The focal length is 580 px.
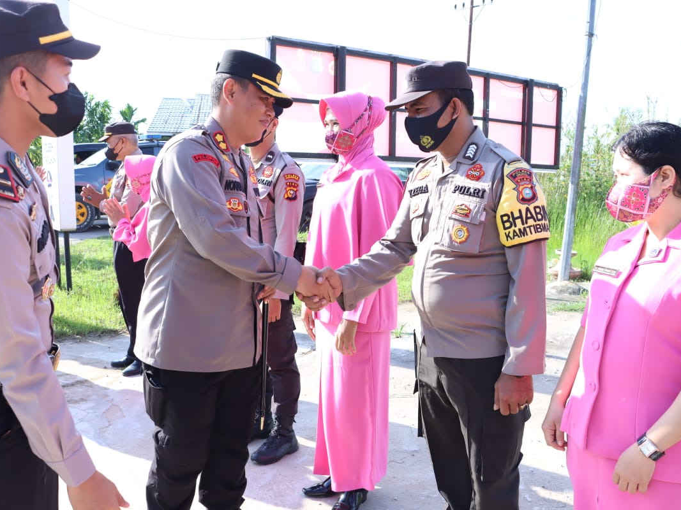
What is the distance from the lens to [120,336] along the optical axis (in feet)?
20.2

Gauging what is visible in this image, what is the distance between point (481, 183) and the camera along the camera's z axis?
7.34ft

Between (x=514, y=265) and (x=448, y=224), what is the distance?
0.30 m

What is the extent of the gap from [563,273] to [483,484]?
7402 millimetres

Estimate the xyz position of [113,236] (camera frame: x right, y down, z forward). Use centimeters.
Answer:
(-182, -15, 460)

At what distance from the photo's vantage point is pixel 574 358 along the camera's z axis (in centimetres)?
213

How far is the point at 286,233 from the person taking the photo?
3561 millimetres

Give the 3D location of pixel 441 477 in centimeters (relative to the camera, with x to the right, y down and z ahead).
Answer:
(45, 100, 258)

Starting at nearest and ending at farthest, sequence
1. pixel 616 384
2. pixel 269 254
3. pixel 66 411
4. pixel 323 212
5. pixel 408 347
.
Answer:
pixel 66 411 → pixel 616 384 → pixel 269 254 → pixel 323 212 → pixel 408 347

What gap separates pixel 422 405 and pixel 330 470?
31.5 inches

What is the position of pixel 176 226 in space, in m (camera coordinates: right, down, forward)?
(-0.65, -0.11, 2.28)

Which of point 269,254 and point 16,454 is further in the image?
point 269,254

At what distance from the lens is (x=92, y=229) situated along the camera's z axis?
576 inches

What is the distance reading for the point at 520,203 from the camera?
7.00 feet

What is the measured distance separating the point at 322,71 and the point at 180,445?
17.5 feet

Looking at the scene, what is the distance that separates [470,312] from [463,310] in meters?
0.03

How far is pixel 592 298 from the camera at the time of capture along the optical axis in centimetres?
203

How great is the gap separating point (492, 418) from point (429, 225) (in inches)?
31.8

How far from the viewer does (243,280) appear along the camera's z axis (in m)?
2.34

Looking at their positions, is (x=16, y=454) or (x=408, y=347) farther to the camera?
(x=408, y=347)

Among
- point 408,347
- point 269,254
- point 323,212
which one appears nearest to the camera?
point 269,254

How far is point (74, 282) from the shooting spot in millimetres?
8169

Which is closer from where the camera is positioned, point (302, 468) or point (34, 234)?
point (34, 234)
